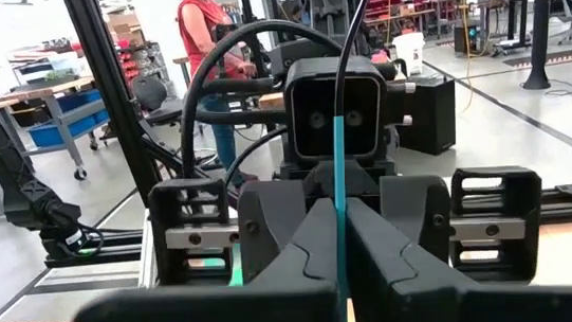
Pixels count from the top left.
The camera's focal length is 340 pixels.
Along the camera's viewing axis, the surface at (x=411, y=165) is 2.8m out.
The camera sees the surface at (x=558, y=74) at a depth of 4.2m.
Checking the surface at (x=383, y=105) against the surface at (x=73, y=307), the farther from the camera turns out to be the surface at (x=73, y=307).
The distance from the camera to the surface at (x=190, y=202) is 0.2m.
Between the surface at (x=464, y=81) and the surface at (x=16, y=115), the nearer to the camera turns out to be the surface at (x=16, y=115).
